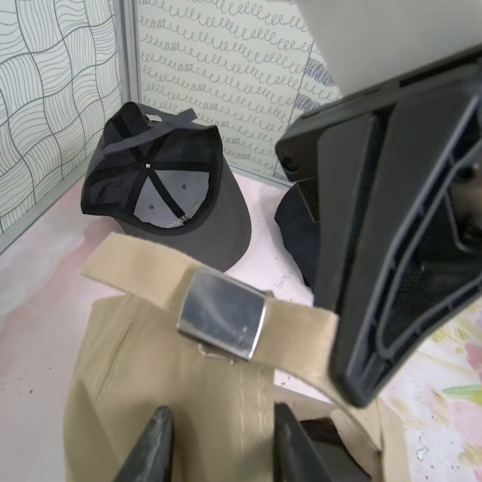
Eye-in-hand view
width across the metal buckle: 22 mm.
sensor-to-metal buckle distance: 81 mm.
